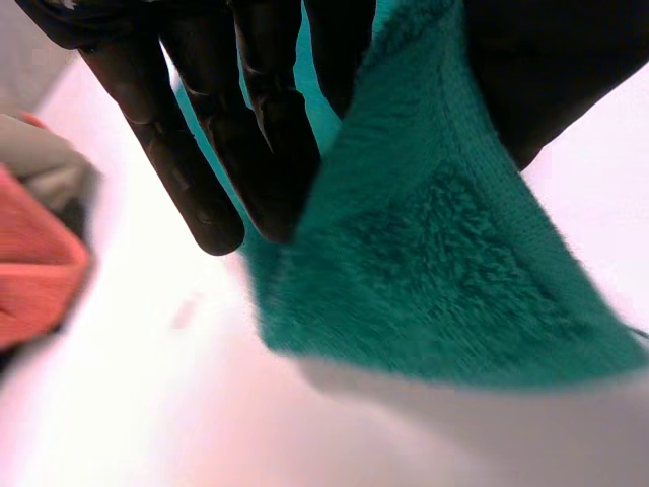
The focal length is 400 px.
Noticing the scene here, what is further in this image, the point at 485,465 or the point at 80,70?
the point at 80,70

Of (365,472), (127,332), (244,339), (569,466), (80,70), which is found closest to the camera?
(569,466)

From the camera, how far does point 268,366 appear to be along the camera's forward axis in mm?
196

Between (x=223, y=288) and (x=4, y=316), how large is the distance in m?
0.17

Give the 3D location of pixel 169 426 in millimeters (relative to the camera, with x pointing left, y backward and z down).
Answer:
(83, -210, 96)

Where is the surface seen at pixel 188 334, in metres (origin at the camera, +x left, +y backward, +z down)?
(0.080, -0.231, 0.051)

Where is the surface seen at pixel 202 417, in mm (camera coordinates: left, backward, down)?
(63, -202, 87)

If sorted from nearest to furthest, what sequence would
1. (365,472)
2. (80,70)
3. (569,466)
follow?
(569,466) < (365,472) < (80,70)

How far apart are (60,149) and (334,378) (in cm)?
29.8

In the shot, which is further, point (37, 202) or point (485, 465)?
point (37, 202)

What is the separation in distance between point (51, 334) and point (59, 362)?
3.2cm

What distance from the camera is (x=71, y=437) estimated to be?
24.4 centimetres

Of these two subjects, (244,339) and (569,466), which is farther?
(244,339)

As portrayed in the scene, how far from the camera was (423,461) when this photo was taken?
14.6 cm

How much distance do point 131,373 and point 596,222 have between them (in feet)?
0.84

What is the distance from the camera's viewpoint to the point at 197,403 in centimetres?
20.8

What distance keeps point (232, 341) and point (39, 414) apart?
0.17m

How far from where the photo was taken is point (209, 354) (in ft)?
0.71

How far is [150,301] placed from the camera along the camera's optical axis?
25.9cm

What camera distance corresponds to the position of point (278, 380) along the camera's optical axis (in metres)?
0.19

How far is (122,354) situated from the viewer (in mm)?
252

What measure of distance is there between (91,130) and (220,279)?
1.052ft

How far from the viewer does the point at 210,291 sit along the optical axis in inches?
9.32
